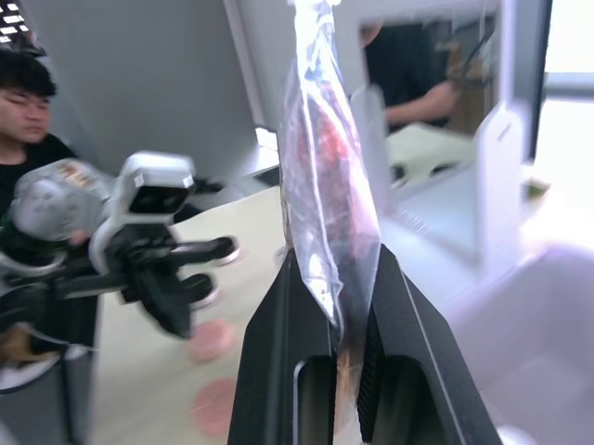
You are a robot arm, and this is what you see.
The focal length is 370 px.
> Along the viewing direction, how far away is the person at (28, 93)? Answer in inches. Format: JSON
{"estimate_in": 35.3}
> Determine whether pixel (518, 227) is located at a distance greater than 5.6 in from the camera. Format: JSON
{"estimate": true}
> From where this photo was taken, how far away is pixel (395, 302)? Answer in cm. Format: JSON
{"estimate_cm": 6.5}
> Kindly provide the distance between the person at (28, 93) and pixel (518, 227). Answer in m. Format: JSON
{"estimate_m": 1.090}
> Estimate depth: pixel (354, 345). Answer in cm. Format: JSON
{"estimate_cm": 6.5}
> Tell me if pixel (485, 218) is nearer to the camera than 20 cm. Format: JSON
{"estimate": false}
